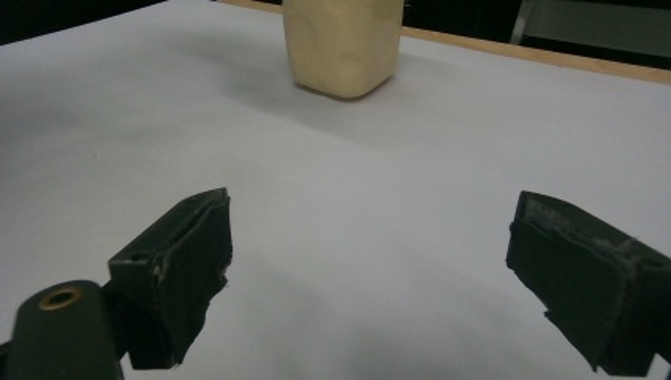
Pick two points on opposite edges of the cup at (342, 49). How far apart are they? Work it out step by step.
Actual size ≈ 9.7 cm
Edges: (287, 49), (398, 49)
Size in the image = 398 − 287 = 111 px
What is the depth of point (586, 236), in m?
0.067
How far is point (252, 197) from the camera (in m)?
0.213
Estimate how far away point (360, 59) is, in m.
0.270
